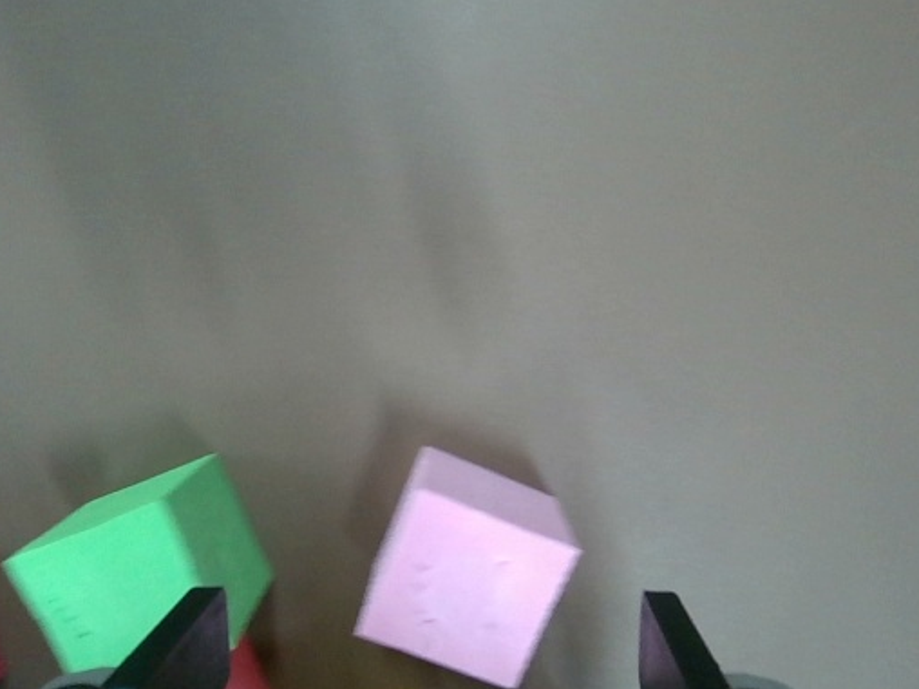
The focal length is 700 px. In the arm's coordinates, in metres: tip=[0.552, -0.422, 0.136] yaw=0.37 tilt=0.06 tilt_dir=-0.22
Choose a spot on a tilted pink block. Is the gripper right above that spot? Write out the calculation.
Tilted pink block: at (469, 565)
Spot straight below the gripper: (435, 515)
Offset right in the image ~ 0.011 m
Offset up in the image ~ -0.019 m
Image right, in the arm's axes = (cos(yaw), sin(yaw)) = (cos(0.37), sin(0.37)) = (0.932, 0.362)
Image up, in the arm's axes = (-sin(yaw), cos(yaw)) = (-0.362, 0.932)
Move = offset right * image right + offset up * image up = 0.011 * (0.932, 0.362) + (-0.019) * (-0.362, 0.932) = (0.017, -0.014) m
New position = tip + move = (0.552, -0.422) + (0.017, -0.014) = (0.569, -0.436) m
Distance to move = sqrt(0.017**2 + (-0.014)**2) = 0.022 m
Lined up (within 0.02 m)? 0.022 >= 0.02, so no
